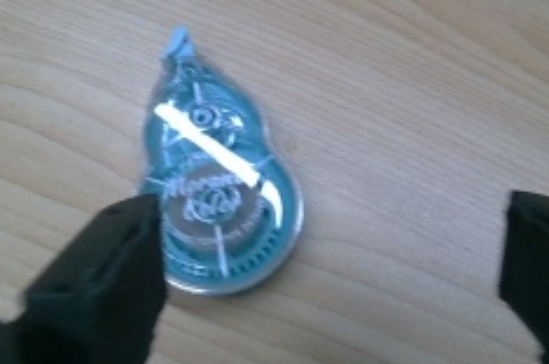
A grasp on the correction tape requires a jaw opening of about 4.1 cm.
